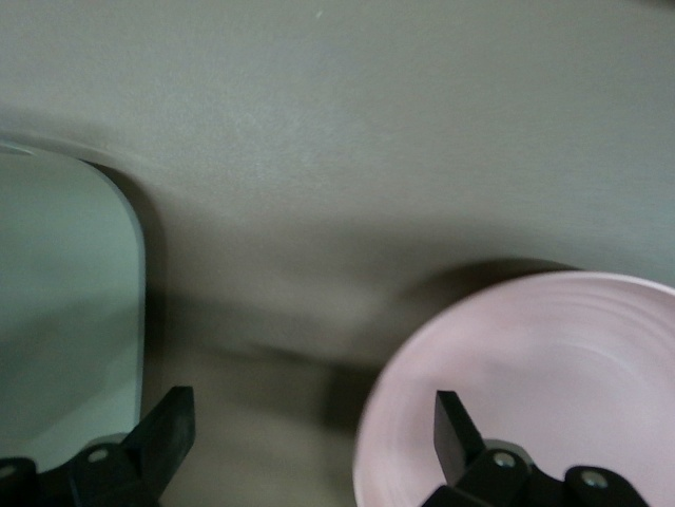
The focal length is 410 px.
[INFO] gripper aim correction toward the pink plate seen at (556, 359): right by 11.9 centimetres and up by 0.8 centimetres
[INFO] the pink plate seen at (556, 359) ahead of fingertips along the tool axis: 4.1 centimetres
